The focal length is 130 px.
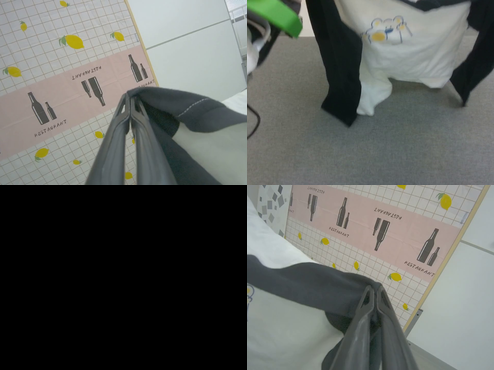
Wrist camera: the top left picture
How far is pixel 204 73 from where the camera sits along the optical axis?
123.6 cm

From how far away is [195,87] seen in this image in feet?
3.977

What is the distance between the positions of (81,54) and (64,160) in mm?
628

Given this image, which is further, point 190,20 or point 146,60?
point 190,20

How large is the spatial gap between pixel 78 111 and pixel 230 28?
174.8 cm

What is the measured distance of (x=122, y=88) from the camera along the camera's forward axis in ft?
2.645

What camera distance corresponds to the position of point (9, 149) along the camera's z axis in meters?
0.654

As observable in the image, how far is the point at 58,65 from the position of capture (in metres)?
0.692

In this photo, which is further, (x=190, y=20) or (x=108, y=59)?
(x=190, y=20)

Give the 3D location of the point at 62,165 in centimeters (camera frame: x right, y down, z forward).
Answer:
(-35.4, 42.5, 73.8)

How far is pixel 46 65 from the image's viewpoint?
674mm

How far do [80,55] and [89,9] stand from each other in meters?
0.272

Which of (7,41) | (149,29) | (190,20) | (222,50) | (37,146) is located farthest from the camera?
(222,50)

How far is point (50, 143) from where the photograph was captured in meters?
0.712

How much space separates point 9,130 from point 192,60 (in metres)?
1.462

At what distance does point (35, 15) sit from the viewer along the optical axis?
0.635m

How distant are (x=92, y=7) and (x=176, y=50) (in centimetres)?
79.5

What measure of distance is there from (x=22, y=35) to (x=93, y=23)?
37.8 cm

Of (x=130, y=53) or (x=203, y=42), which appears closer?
(x=130, y=53)

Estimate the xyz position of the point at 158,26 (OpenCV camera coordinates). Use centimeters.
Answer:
(29.8, -57.3, 106.4)

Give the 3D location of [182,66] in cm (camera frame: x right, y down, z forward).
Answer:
(55.3, -24.5, 115.9)

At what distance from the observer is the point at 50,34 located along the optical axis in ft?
2.188

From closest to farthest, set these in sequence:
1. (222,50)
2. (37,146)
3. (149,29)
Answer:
1. (37,146)
2. (149,29)
3. (222,50)
